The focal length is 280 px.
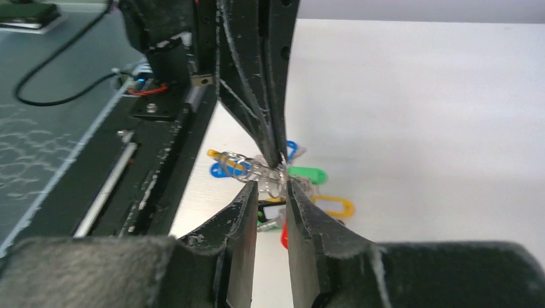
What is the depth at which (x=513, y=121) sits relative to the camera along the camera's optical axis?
14.71 inches

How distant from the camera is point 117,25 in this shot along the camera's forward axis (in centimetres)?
59.0

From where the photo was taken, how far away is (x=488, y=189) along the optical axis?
309 mm

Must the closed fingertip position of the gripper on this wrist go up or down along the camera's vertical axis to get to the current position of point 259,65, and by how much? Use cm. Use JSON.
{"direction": "up", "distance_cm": 7.6}

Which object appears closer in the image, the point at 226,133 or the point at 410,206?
the point at 410,206

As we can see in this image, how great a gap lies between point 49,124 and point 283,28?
402 millimetres

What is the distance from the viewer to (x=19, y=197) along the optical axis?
1.045 feet

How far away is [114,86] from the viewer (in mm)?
451

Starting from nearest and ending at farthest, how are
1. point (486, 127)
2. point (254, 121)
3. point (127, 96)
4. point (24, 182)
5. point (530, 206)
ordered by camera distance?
point (254, 121) < point (530, 206) < point (24, 182) < point (486, 127) < point (127, 96)

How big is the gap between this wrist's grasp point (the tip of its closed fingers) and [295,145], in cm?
20.9

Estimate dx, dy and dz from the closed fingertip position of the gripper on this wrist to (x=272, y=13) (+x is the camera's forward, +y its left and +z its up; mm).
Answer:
(18, 0, 103)

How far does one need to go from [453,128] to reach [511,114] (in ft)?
0.30

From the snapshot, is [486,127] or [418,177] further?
[486,127]

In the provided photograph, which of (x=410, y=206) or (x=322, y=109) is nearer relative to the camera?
(x=410, y=206)

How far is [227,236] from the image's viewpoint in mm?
76

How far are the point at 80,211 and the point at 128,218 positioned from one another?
5.6cm

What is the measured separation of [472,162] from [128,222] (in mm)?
408

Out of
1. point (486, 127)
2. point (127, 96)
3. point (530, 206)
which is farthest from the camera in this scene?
point (127, 96)

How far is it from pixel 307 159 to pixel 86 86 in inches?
15.29

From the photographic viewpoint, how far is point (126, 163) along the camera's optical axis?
0.35 metres

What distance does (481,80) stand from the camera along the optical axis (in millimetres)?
432

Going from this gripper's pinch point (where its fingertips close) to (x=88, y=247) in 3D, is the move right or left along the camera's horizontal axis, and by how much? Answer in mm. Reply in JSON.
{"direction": "left", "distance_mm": 21}

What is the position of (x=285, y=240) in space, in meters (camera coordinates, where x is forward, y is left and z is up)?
(0.275, -0.010, -0.086)

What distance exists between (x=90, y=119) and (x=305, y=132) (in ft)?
1.03

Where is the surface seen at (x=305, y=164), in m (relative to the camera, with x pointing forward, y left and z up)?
(0.341, -0.038, -0.013)

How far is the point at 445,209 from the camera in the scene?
29.6cm

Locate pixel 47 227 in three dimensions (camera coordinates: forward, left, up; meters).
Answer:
(0.294, 0.245, -0.079)
